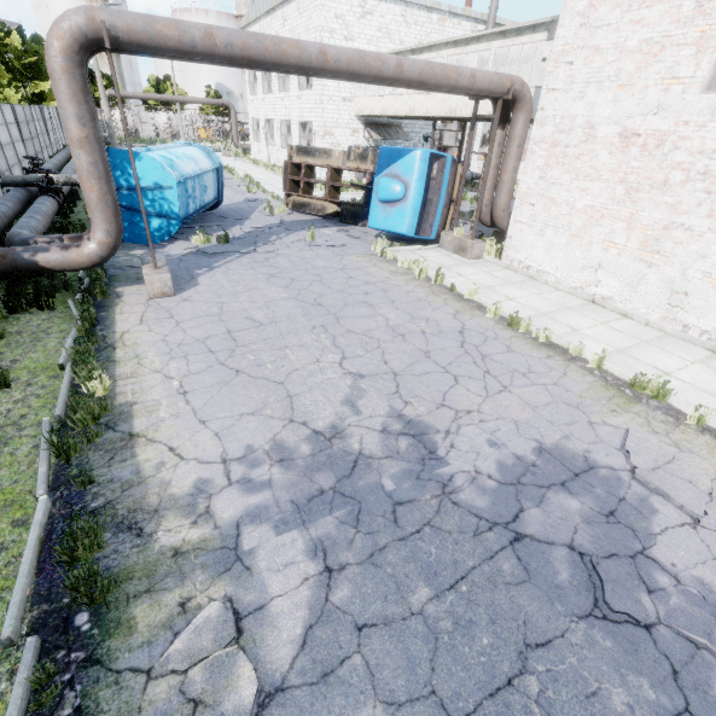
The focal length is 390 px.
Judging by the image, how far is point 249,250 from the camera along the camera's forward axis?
12.9 m

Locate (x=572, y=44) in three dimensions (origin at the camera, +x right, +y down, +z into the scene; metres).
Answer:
(5.53, -8.08, 9.79)

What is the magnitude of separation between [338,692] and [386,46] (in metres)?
33.0

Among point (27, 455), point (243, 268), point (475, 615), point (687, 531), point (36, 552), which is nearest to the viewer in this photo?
point (475, 615)

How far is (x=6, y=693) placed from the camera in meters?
2.96

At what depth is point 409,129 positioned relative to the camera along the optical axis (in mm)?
29432

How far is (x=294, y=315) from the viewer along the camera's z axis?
885 cm

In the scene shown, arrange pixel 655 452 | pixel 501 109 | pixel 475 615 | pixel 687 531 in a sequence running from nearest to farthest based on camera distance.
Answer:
pixel 475 615 → pixel 687 531 → pixel 655 452 → pixel 501 109

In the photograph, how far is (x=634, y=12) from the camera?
28.0 feet

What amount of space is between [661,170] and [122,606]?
12.3 m

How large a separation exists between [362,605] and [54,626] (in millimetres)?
2645

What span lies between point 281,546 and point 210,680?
3.96 feet

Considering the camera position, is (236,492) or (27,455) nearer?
(236,492)

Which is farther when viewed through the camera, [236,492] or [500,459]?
[500,459]

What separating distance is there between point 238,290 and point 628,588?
934 cm

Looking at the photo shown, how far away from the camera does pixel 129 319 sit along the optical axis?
826cm

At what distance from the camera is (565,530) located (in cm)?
439

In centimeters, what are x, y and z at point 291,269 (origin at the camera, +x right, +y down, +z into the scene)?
(-199, -264, 1156)

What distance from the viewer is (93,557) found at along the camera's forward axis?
12.1 feet

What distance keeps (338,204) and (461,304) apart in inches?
402

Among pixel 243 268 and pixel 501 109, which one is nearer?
pixel 243 268

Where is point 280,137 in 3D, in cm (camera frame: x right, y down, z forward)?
(-667, -1907, 3317)

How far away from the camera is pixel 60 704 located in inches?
115
